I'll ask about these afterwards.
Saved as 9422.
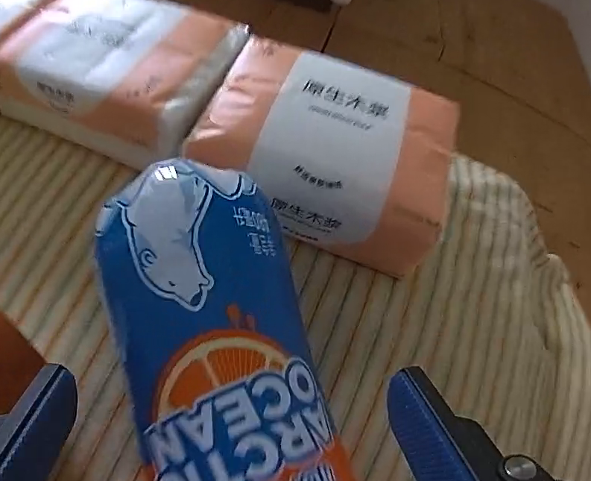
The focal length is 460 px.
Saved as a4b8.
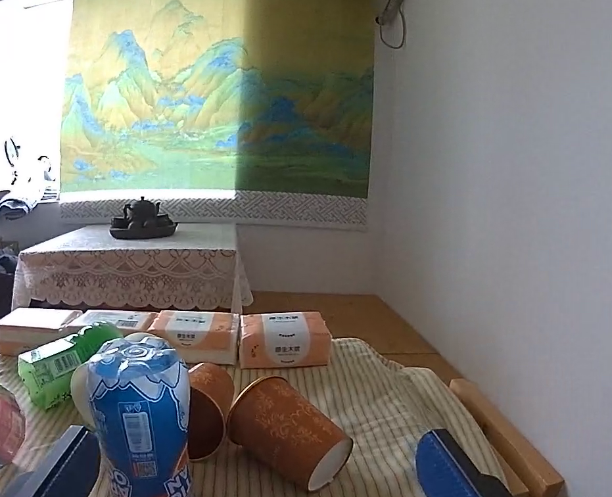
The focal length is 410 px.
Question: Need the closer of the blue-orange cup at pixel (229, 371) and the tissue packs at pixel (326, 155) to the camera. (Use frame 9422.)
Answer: the blue-orange cup

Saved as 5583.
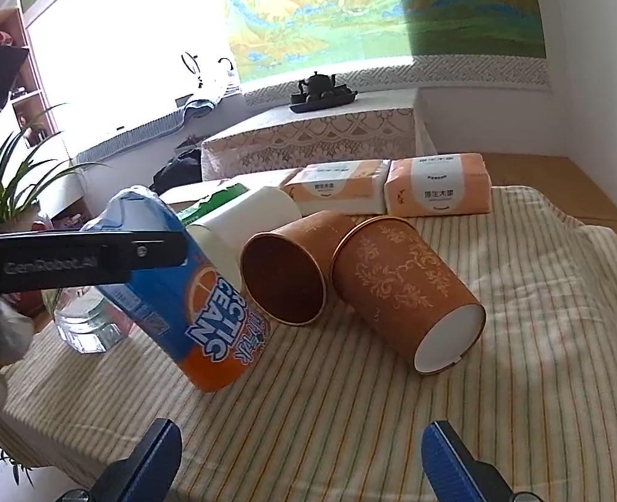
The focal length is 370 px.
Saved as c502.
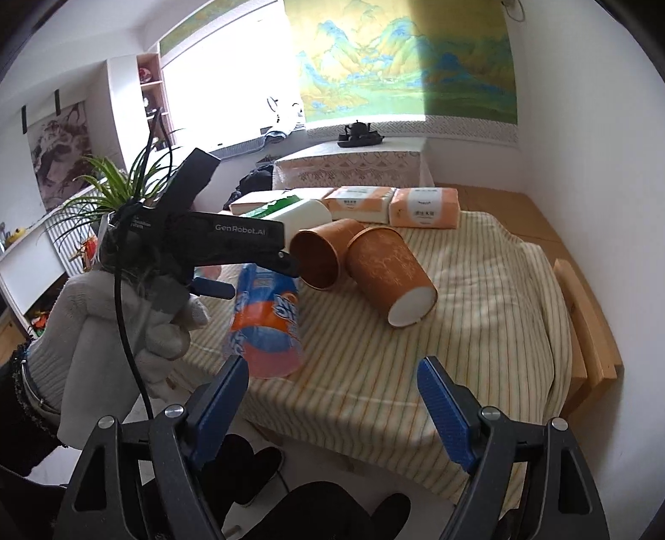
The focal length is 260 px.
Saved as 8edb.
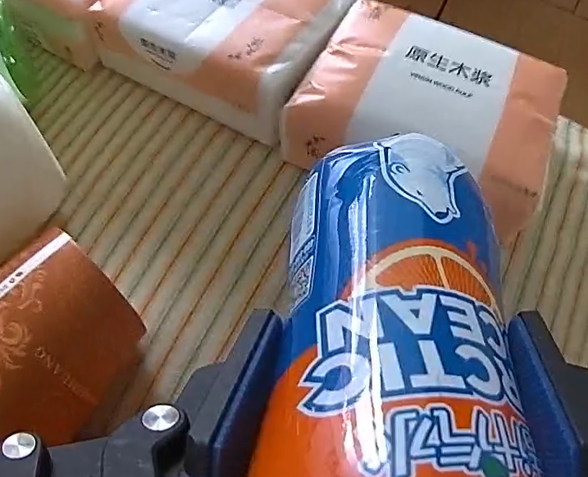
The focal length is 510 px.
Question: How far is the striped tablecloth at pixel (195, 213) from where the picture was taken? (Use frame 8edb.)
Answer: about 22.9 cm

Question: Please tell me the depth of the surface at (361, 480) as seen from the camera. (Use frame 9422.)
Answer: about 16.7 cm

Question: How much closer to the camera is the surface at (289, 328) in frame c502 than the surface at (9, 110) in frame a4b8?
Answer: 183.6 cm

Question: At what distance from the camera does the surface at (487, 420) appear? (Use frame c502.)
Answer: about 6.2 cm

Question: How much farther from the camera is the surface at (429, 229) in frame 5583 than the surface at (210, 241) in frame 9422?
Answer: 23.5 cm

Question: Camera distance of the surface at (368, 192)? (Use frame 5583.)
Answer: about 40.5 cm

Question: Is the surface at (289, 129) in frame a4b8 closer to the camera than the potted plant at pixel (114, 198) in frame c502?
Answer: no

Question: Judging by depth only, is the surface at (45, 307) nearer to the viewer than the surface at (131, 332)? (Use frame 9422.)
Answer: no

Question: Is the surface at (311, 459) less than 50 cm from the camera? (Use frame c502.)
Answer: no

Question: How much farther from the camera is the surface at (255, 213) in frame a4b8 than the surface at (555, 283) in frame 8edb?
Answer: 167.5 cm

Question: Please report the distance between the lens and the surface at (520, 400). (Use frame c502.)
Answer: about 14.9 cm

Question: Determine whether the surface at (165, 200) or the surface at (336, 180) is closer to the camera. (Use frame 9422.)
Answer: the surface at (165, 200)

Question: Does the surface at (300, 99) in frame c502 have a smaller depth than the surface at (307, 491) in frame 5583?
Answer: no

